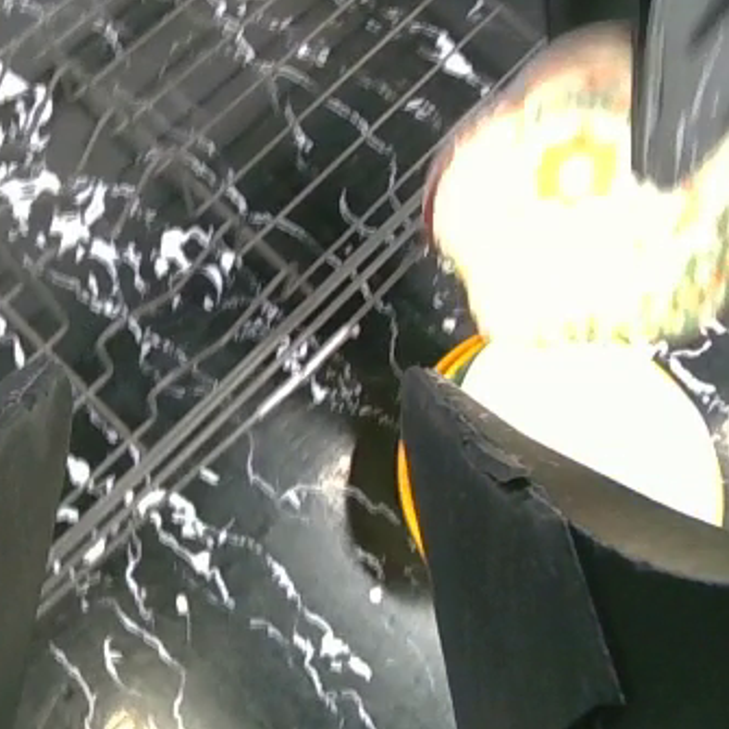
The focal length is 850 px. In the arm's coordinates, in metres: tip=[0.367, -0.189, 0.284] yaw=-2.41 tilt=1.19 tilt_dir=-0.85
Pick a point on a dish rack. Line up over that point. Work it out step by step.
Dish rack: at (107, 112)
Where the gripper would land: (226, 496)
Gap right in the picture ≈ -0.068 m
Gap up in the picture ≈ 0.201 m
Picture right, in the arm's axes = (cos(yaw), sin(yaw)) = (cos(-2.41), sin(-2.41)) = (-0.744, -0.668)
Picture up, in the arm's axes = (-sin(yaw), cos(yaw)) = (0.668, -0.744)
Move = gap right × picture right + gap up × picture up = -0.068 × (-0.744, -0.668) + 0.201 × (0.668, -0.744) = (0.185, -0.104) m
New position = tip + move = (0.367, -0.189) + (0.185, -0.104) = (0.552, -0.293) m
Length of the move = √(0.185² + (-0.104)²) = 0.212 m
Lined up before the move (within 0.02 m)? 0.212 ≥ 0.02, so no
